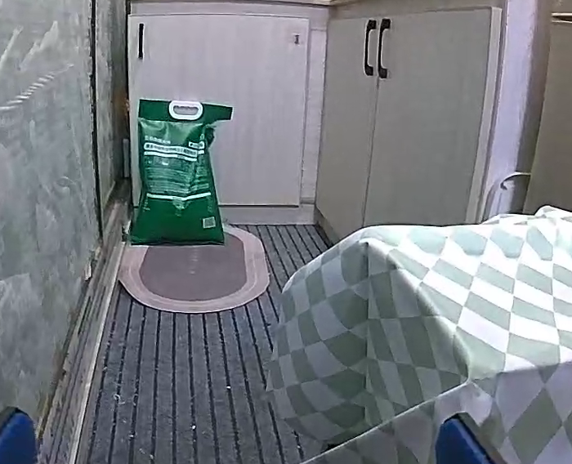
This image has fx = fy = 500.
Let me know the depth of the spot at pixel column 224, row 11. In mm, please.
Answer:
~1361 mm
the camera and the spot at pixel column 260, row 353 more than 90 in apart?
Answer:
No
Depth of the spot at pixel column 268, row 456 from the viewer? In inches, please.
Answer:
~28.3 in
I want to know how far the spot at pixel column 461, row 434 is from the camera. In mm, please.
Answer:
~98 mm
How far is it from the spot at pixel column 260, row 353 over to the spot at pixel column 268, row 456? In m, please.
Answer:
~0.278 m
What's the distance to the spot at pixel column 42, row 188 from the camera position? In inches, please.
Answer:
~23.9 in
